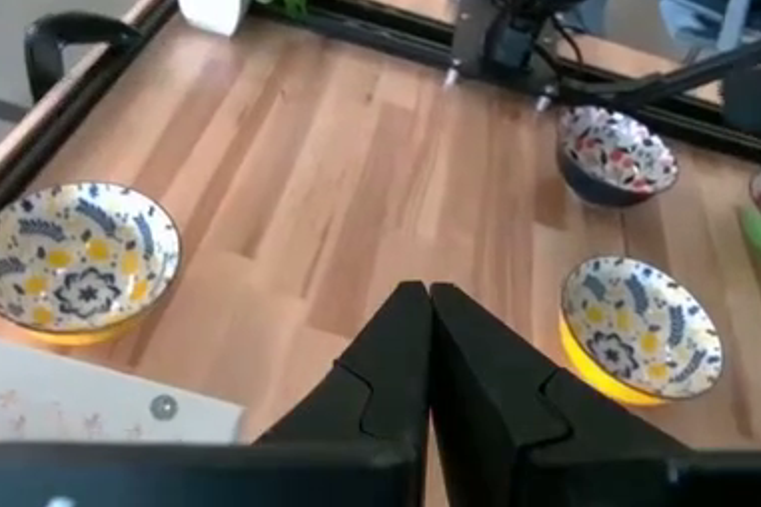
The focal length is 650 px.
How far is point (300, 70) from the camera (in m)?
0.679
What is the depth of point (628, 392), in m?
0.437
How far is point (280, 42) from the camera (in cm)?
70.7
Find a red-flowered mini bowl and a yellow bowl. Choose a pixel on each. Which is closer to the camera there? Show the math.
Red-flowered mini bowl: at (616, 158), depth ≈ 65.3 cm
Yellow bowl: at (78, 252), depth ≈ 44.8 cm
Comparison: 44.8 < 65.3
Closer: yellow bowl
